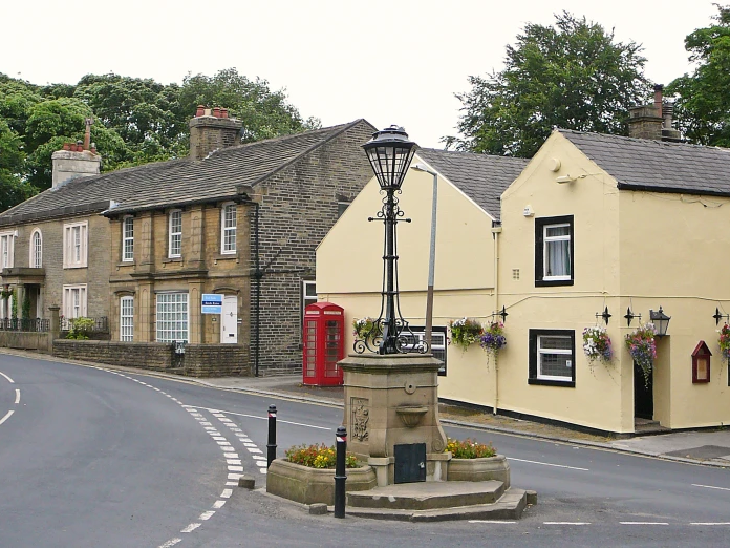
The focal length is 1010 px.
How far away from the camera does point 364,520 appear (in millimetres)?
12321

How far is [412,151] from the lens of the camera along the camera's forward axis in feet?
47.5

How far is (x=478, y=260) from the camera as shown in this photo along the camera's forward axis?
26453 mm

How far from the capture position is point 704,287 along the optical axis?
2371cm

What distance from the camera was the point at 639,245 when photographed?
74.2 feet

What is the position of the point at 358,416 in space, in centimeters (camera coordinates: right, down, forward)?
(-9, 193, 1365)

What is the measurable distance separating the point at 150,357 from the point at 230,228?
18.2 ft

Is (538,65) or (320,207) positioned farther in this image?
(538,65)

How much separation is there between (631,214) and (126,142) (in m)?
59.5

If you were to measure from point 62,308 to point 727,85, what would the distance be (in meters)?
31.9

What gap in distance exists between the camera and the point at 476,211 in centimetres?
2666

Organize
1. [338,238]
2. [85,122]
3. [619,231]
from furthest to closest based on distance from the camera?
[85,122], [338,238], [619,231]

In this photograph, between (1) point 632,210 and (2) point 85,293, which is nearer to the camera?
(1) point 632,210

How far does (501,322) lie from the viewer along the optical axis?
83.6ft

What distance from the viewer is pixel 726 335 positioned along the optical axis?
77.4 feet

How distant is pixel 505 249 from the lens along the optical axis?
25.6 m

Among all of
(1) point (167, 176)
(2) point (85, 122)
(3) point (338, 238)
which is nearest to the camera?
(3) point (338, 238)

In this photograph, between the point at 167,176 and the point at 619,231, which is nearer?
the point at 619,231

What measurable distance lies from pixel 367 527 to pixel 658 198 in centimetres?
1377

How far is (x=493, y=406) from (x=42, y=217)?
31.5m

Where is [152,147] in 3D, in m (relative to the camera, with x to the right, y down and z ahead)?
(-15.92, -9.47, 75.68)

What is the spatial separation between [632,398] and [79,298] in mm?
31418

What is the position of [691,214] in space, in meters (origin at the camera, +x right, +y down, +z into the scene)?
(7.67, -1.39, 23.56)
